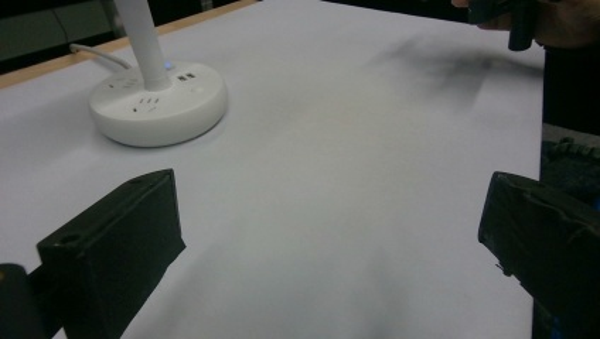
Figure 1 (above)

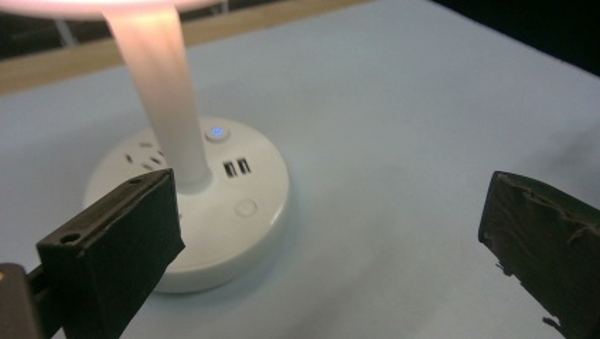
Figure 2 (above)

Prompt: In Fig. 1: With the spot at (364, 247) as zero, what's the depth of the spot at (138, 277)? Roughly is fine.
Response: -12 cm

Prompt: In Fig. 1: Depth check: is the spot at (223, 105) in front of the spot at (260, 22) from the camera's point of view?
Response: yes

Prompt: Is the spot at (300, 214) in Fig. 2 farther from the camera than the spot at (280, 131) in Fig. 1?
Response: no

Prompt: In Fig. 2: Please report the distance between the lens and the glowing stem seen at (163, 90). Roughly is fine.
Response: 12 cm

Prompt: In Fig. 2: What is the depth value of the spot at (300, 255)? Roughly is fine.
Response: 19 cm

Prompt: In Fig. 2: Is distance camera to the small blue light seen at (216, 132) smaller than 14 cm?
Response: no

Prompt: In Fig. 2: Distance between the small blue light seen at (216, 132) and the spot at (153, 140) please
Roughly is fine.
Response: 4 cm

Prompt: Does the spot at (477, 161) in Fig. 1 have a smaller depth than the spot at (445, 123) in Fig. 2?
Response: yes

